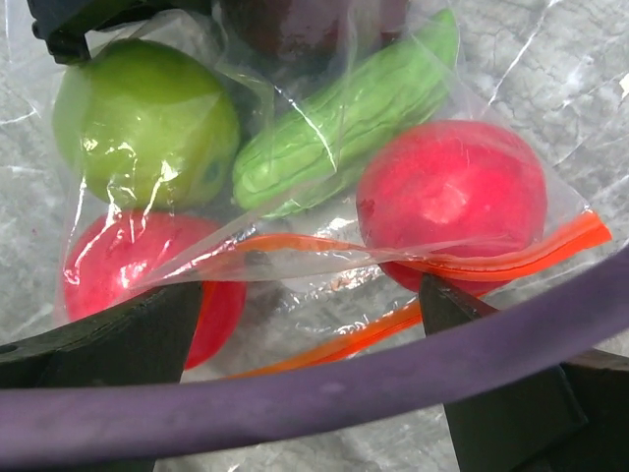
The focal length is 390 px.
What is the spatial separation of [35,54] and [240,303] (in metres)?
0.205

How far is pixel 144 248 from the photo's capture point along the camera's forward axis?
0.529 feet

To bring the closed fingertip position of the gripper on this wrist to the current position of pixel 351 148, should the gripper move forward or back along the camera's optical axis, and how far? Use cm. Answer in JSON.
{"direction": "forward", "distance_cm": 2.8}

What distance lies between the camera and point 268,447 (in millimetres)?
219

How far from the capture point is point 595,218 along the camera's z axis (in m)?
0.189

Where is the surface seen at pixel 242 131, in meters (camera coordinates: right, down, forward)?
(-0.038, -0.049, 0.186)

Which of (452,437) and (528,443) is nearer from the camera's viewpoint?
(528,443)

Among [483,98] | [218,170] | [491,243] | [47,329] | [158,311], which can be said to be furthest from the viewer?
[47,329]

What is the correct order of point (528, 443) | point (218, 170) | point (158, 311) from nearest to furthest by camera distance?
point (528, 443) < point (158, 311) < point (218, 170)

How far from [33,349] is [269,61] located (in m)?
0.176

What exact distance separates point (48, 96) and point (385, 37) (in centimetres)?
20.6

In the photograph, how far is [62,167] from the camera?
23.5cm

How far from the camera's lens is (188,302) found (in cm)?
13.5

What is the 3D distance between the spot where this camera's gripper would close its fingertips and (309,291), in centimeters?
6.8

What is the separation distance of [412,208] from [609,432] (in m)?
0.106

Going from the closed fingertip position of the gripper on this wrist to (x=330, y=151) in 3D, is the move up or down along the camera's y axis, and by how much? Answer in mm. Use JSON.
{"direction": "up", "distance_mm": 56}

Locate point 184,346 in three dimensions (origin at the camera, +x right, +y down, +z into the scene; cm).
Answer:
(-4.7, 3.9, 13.3)

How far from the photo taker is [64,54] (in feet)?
0.473

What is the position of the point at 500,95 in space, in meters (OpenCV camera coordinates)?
(0.095, -0.073, 0.204)

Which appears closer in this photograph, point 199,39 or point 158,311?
point 158,311

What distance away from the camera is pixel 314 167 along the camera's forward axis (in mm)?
177

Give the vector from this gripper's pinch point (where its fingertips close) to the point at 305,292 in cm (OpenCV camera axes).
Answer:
(-0.4, 1.4, 6.7)

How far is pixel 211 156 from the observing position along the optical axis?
0.171 m

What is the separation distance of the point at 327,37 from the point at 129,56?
0.097m

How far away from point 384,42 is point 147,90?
11.2 cm

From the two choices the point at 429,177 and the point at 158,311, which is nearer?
the point at 158,311

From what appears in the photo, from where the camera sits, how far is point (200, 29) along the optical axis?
211 mm
